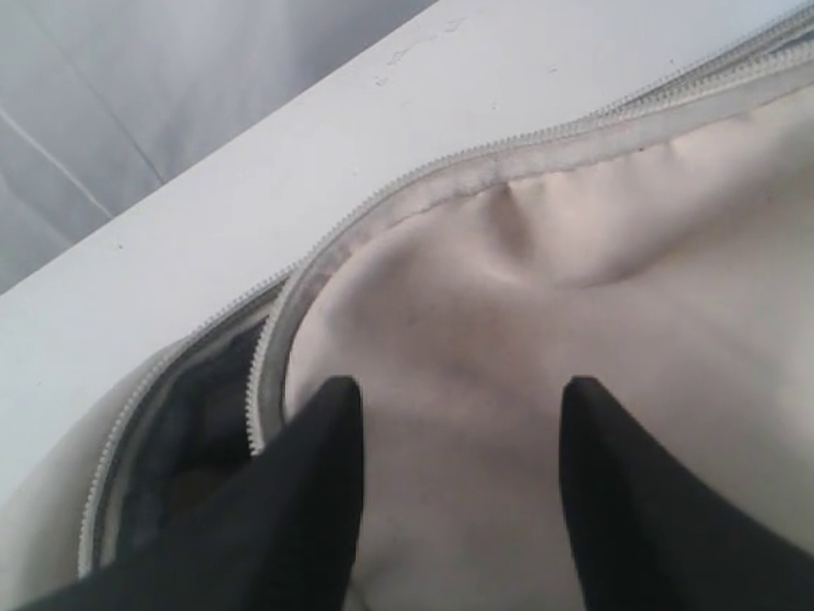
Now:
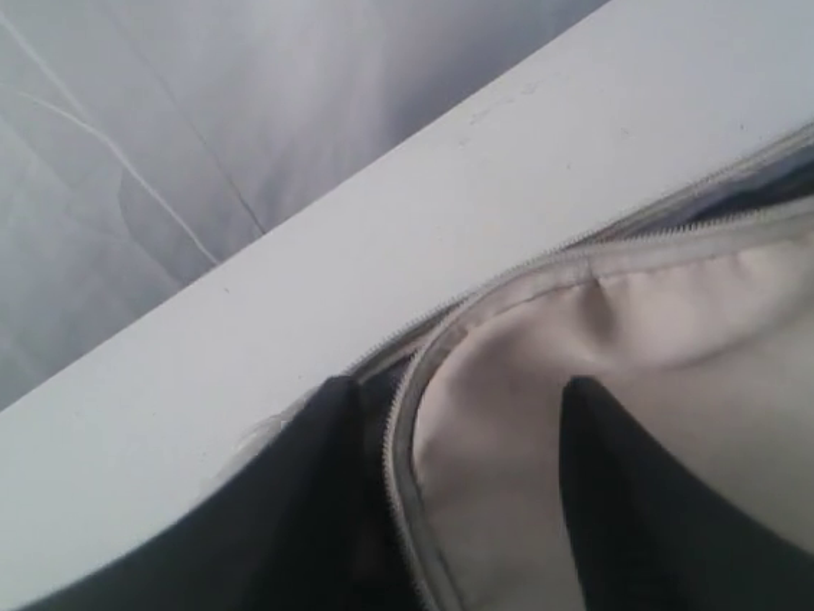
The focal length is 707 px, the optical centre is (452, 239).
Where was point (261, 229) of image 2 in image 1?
[160, 180]
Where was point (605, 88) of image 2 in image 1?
[528, 25]
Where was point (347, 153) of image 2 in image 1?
[256, 98]
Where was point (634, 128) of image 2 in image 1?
[558, 67]
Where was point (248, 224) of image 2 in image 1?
[146, 174]
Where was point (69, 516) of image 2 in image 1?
out of view
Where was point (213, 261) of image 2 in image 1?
[107, 215]
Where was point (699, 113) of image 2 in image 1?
[624, 49]
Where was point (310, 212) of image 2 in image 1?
[214, 161]
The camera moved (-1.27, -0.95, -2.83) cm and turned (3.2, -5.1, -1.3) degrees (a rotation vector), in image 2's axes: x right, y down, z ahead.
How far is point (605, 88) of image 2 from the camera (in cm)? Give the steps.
In image 1: (528, 25)
Lens distortion: small
Corrected for the turn = (528, 25) rotated by (-3.2, 5.1, 1.3) degrees = (595, 67)
Shift in y = 67 - 88 = -21 px
Pixels from centre = 67 - 239 = -172 px
Depth = (focal length * move down - pixels from centre * move ahead) / shift = (707 * (-0.95) - (-172) * (-2.83)) / (-21) = (-671.65 - 486.76) / (-21) = -1158.41 / (-21) = 55.2 cm
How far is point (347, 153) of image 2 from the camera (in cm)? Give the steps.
In image 1: (256, 98)
Lens distortion: small
Corrected for the turn = (256, 98) rotated by (-3.2, 5.1, 1.3) degrees = (327, 137)
Shift in x = 327 - 347 = -20 px
Pixels from centre = 327 - 452 = -125 px
Depth = (focal length * move right - pixels from centre * move ahead) / shift = (707 * (-1.27) - (-125) * (-2.83)) / (-20) = (-897.89 - 353.75) / (-20) = -1251.64 / (-20) = 62.6 cm
